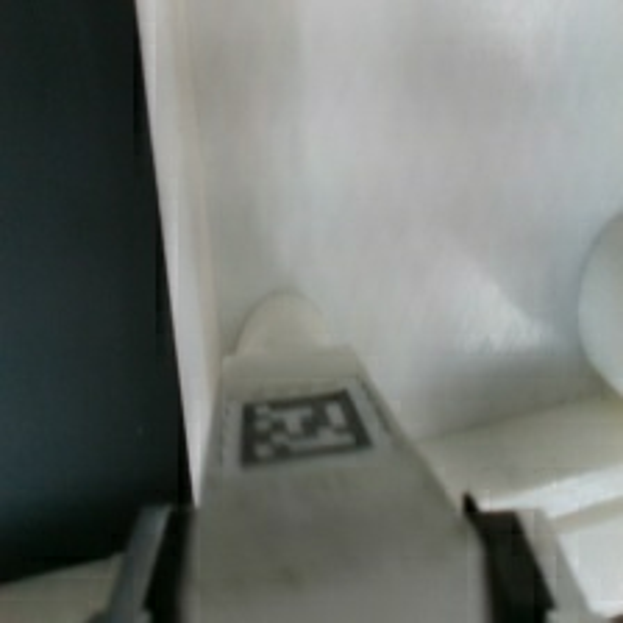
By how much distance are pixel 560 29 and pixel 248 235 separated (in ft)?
0.324

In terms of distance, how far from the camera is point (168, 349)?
0.447ft

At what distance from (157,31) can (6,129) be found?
0.058m

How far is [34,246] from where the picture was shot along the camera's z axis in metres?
0.128

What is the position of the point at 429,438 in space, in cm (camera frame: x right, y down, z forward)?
(3.8, 2.5, 14.8)

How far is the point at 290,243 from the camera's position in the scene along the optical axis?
133 millimetres

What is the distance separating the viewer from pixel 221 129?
0.126 m

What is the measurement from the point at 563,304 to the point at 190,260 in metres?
0.118

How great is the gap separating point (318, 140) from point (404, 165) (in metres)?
0.027

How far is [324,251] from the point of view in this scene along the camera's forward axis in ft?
0.442

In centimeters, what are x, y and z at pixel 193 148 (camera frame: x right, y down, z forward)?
(-3.2, -2.3, 11.6)

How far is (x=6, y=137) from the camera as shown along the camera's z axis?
0.402ft

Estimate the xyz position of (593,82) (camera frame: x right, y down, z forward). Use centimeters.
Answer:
(8.5, -3.9, 13.4)

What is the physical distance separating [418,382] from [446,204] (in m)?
0.034

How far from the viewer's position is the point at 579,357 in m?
0.148

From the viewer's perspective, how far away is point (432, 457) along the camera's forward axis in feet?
0.464

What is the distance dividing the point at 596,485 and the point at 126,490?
14.3 centimetres

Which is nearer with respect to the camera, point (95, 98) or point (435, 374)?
point (95, 98)

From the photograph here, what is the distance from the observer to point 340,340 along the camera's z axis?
14.0cm

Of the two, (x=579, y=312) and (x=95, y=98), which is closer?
(x=95, y=98)
